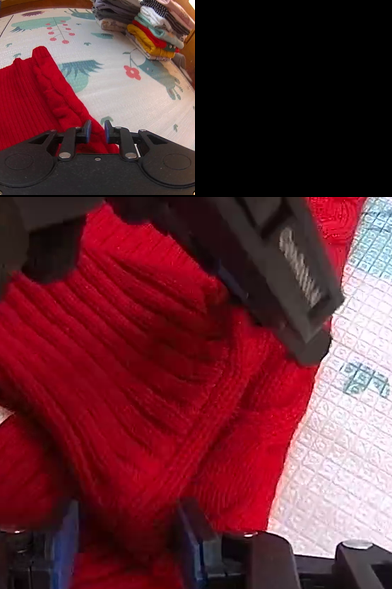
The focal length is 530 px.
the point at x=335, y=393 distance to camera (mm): 232
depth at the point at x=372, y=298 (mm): 273
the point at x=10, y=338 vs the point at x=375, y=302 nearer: point at x=10, y=338
